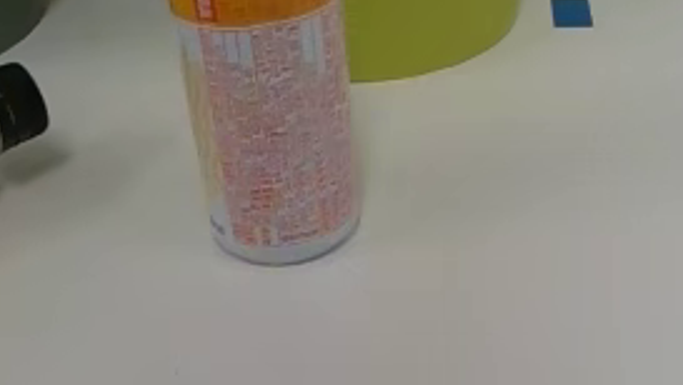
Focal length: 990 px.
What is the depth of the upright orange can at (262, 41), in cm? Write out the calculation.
Actual size ≈ 4.9 cm
Endpoints: (182, 49), (344, 34)
Size in pixels = √((344 - 182)² + (49 - 34)²) = 163 px
Distance = focal length × actual size / size in pixels = 990 × 4.9 / 163 = 29.8 cm
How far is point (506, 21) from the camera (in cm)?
46.8
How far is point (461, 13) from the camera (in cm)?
43.6
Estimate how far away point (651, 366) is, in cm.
28.2
